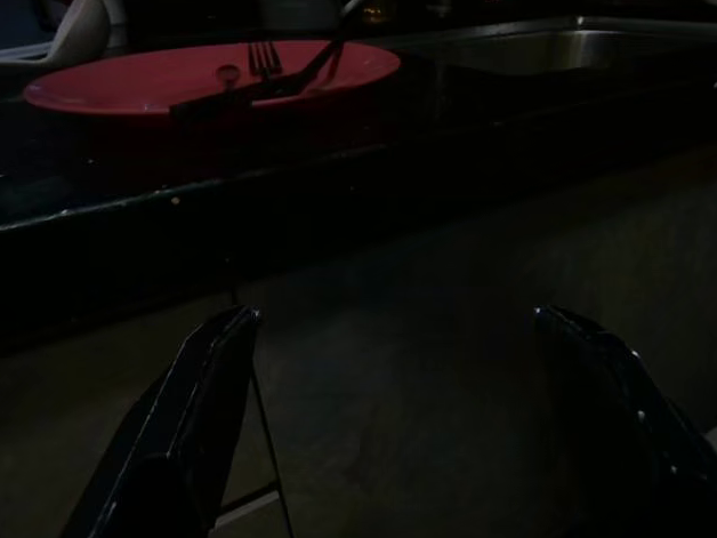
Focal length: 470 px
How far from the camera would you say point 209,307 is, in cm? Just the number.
24.4

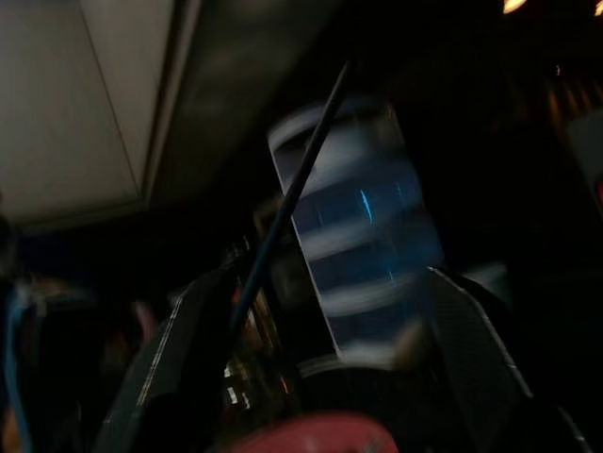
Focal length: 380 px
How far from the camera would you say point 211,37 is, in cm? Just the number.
68.9

